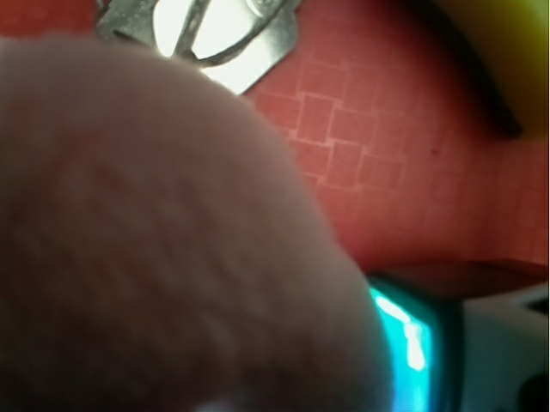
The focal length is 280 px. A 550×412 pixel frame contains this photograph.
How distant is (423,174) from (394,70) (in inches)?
1.00

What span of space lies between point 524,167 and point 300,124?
0.060 metres

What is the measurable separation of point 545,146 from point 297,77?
0.069 m

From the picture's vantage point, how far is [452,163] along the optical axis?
0.218ft

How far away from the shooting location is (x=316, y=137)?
6.5 cm

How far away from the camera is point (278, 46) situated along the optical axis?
0.200ft

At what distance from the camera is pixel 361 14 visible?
6.3 cm

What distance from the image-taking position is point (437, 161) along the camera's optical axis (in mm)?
66

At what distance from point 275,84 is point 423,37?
0.038m

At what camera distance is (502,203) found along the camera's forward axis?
0.221 feet

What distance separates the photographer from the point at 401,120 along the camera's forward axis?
0.065m

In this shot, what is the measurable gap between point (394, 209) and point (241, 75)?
0.047 m

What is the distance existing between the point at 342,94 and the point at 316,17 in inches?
0.74

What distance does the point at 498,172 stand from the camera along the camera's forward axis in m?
0.067

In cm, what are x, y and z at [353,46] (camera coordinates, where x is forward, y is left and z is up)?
(6.4, -2.1, 3.8)

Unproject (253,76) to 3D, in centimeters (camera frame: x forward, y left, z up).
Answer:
(6.2, 0.2, 2.9)

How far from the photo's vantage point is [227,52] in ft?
0.199

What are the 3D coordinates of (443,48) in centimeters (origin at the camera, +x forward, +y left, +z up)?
(6.4, -4.4, 3.9)
